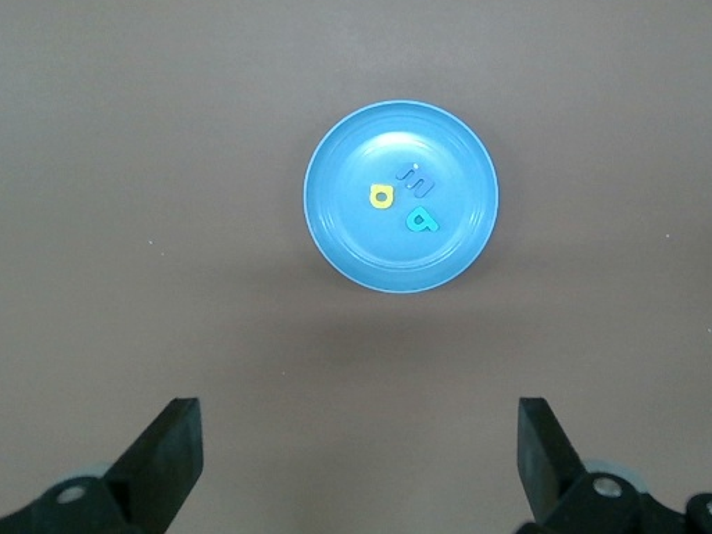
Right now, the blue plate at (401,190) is 16in from the gripper tips.
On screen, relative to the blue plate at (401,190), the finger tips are lower.
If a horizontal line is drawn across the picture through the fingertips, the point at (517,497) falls below it.
